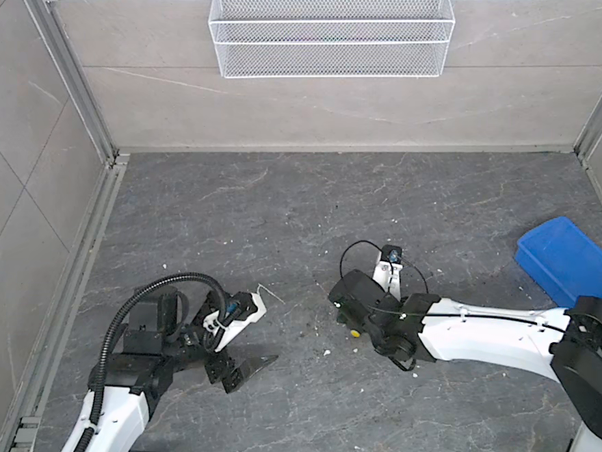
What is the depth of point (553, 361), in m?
0.471
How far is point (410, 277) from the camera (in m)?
1.010
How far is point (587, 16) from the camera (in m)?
1.010
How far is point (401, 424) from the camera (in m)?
0.831
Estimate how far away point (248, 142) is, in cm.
125.8
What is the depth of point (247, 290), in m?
0.990
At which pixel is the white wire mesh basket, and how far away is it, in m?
(250, 40), 0.959 m
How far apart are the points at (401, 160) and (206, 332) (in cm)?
69.1
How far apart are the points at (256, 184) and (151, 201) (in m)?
0.242
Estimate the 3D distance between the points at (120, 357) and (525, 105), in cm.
101.0
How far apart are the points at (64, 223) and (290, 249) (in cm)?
49.7
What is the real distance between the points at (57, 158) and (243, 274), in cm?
46.1
